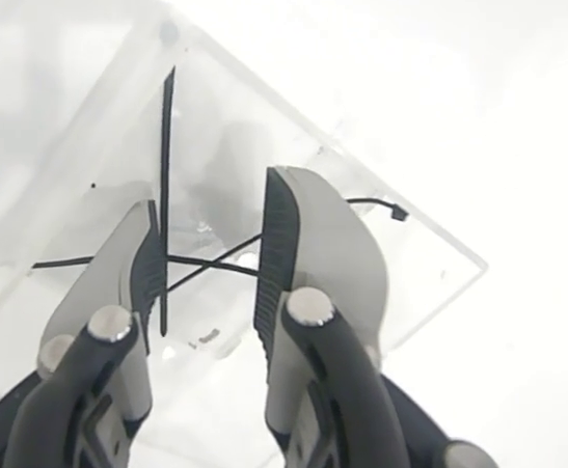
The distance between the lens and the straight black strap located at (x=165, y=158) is five inches.
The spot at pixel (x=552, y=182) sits seven inches from the camera.
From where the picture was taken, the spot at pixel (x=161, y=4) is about four inches away.
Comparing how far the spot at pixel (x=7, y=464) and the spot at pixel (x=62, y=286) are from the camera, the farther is the spot at pixel (x=62, y=286).
